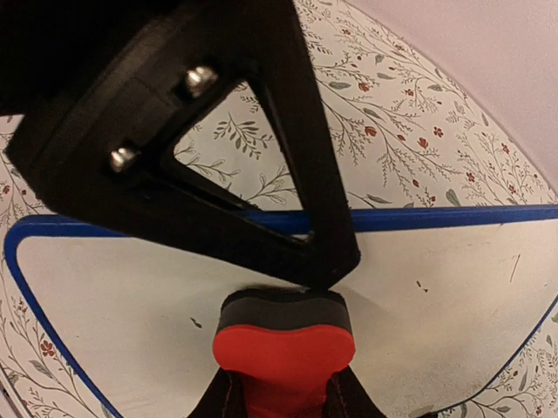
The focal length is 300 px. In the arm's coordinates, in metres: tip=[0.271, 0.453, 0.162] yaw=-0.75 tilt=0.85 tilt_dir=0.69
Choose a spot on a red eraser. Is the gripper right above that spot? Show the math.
Red eraser: at (283, 344)
Going straight down, the gripper lands at: (284, 359)
Gap right in the picture ≈ -0.004 m
Gap up in the picture ≈ 0.007 m
Picture right, in the arm's axes = (cos(yaw), sin(yaw)) = (cos(-0.75), sin(-0.75)) = (0.732, -0.682)
Picture up, in the arm's axes = (-sin(yaw), cos(yaw)) = (0.682, 0.732)
Move = gap right × picture right + gap up × picture up = -0.004 × (0.732, -0.682) + 0.007 × (0.682, 0.732) = (0.002, 0.008) m
Target = tip + move = (0.271, 0.453) + (0.002, 0.008) = (0.273, 0.461) m
Length of the move = √(0.002² + 0.008²) = 0.008 m
Lined up (within 0.02 m)? 0.008 < 0.02, so yes
